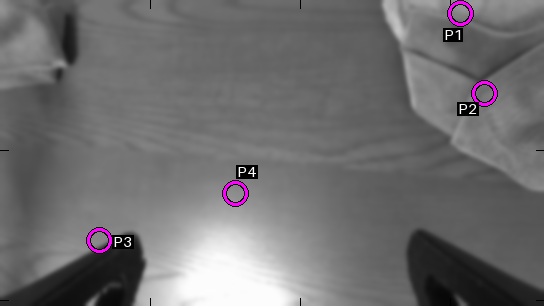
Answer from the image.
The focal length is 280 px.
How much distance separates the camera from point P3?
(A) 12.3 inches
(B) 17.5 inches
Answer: B
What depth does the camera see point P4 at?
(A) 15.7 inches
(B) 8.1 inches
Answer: A
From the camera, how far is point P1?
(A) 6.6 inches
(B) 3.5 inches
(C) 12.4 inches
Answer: C
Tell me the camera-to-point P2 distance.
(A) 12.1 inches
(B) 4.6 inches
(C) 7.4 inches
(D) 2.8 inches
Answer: A
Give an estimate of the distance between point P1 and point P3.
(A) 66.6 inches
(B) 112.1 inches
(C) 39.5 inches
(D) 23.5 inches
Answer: D
